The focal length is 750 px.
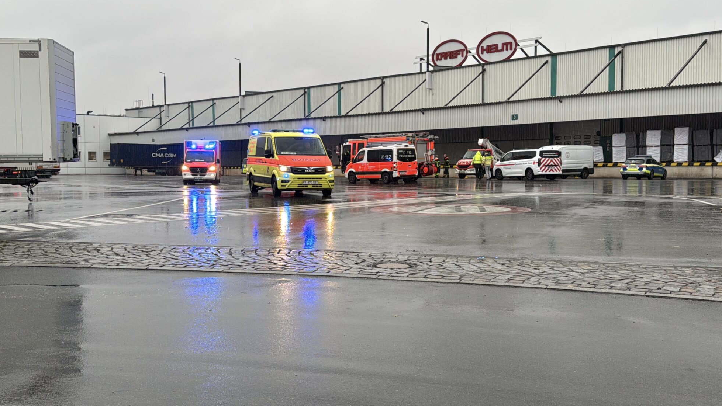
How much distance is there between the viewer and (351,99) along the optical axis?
209ft

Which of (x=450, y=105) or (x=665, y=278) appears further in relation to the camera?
(x=450, y=105)

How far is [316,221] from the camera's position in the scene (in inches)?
676

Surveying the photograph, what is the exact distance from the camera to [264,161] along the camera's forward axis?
90.6 feet

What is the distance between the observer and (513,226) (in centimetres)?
1543

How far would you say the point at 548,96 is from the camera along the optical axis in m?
50.7

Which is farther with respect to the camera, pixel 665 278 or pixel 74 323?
pixel 665 278

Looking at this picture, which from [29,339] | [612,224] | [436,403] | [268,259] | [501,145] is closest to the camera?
[436,403]

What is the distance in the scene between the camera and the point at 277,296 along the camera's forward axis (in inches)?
319

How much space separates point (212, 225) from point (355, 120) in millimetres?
44524

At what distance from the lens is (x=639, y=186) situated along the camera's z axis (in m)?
33.7

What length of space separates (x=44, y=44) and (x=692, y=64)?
128 feet

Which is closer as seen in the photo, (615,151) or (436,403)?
(436,403)

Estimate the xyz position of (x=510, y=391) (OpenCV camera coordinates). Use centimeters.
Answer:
(96, 121, 488)

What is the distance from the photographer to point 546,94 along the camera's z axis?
51.6m

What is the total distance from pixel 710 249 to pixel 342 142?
53.2 metres

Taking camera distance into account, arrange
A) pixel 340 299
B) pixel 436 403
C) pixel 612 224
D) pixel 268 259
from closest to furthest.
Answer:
pixel 436 403
pixel 340 299
pixel 268 259
pixel 612 224

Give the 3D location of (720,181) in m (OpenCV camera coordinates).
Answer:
(18.53, -1.11, 39.24)

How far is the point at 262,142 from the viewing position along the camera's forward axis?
91.6 feet

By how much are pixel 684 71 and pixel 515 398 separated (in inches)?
1801

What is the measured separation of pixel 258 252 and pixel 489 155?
36493 millimetres

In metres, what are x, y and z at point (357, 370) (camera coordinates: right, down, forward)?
(-0.03, 1.18, 5.32)

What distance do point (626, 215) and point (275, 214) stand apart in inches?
335
